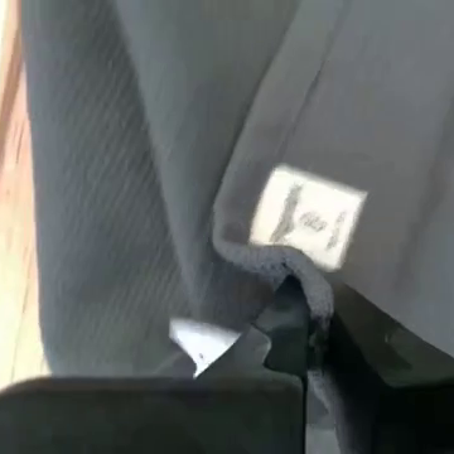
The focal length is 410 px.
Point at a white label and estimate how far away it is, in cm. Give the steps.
Position in the image: (308, 207)
Edge pixels: (260, 200), (352, 233)
Size in the image = sqrt((352 - 260)^2 + (233 - 200)^2) = 98 px
Real size ≈ 2.9 cm
Distance = focal length * real size / size in the image = 410 * 2.9 / 98 = 12.1 cm
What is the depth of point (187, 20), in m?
0.115
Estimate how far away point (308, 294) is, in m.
0.090
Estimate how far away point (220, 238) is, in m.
0.120
